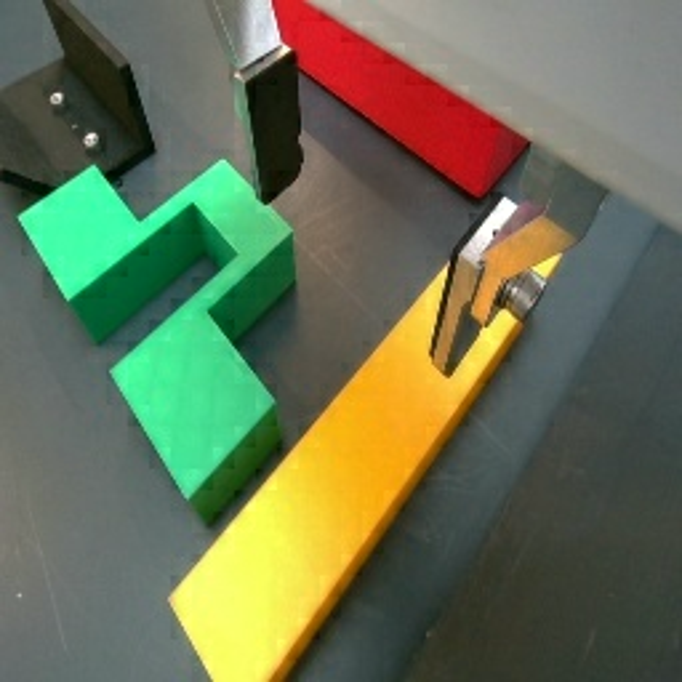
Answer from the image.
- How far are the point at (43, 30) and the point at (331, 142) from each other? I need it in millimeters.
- About 270 millimeters, straight-line.
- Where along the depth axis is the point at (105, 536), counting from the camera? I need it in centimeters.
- Estimated at 18.0 centimeters.
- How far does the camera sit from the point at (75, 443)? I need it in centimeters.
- Depth: 19.8 centimeters.
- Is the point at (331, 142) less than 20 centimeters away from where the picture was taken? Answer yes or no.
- no
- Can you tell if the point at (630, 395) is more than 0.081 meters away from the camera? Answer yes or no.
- yes
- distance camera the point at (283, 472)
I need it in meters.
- The camera is 0.154 meters from the point at (283, 472).
